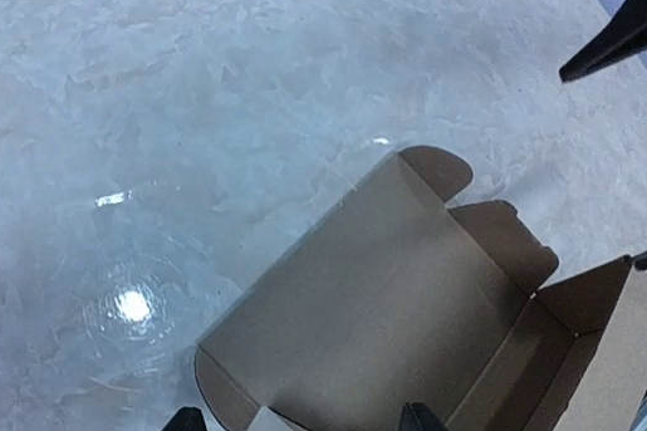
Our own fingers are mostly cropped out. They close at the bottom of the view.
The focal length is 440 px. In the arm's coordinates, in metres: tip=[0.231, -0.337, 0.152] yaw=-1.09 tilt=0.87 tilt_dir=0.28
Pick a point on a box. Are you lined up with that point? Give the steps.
Box: at (408, 299)
Where the gripper would land if it went straight down: (242, 400)
Offset right in the image ≈ 0.101 m
Offset up in the image ≈ 0.058 m
Image right, in the arm's axes = (cos(yaw), sin(yaw)) = (cos(-1.09), sin(-1.09)) = (0.462, -0.887)
Image up, in the arm's axes = (-sin(yaw), cos(yaw)) = (0.887, 0.462)
Move = offset right * image right + offset up * image up = 0.101 * (0.462, -0.887) + 0.058 * (0.887, 0.462) = (0.098, -0.063) m
New position = tip + move = (0.231, -0.337) + (0.098, -0.063) = (0.329, -0.400) m
Distance to move = sqrt(0.098^2 + (-0.063)^2) = 0.117 m
Lined up (within 0.02 m)? 0.117 >= 0.02, so no
